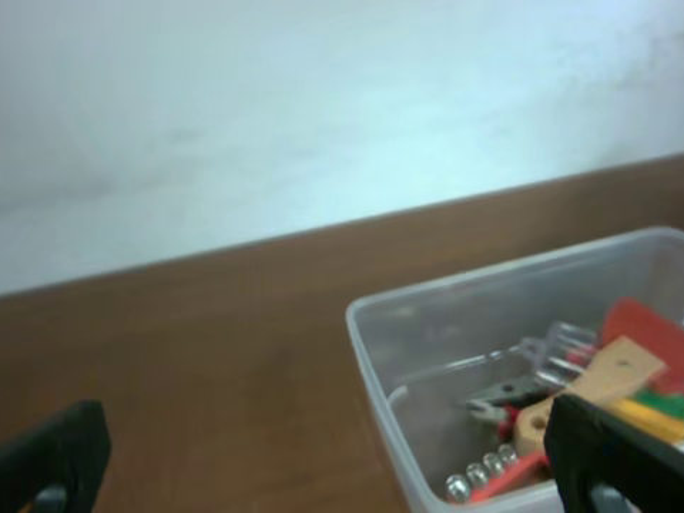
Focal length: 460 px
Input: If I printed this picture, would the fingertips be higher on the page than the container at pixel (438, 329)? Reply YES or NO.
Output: NO.
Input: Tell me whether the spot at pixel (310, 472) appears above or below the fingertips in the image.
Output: The spot at pixel (310, 472) appears below the fingertips in the image.
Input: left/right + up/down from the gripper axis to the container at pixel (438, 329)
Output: The gripper should go 9.5 cm to the right and 16.5 cm down.
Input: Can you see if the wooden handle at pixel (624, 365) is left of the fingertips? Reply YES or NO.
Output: NO
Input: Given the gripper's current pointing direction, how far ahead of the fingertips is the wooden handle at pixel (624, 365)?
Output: Approximately 20.5 cm.
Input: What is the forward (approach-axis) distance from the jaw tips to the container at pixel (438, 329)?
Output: 26.8 cm in the pointing direction.
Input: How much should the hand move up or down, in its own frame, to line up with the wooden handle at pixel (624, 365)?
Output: The gripper should go 15.3 cm down.
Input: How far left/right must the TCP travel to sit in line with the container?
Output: Roughly 9.5 cm to the right for the container.
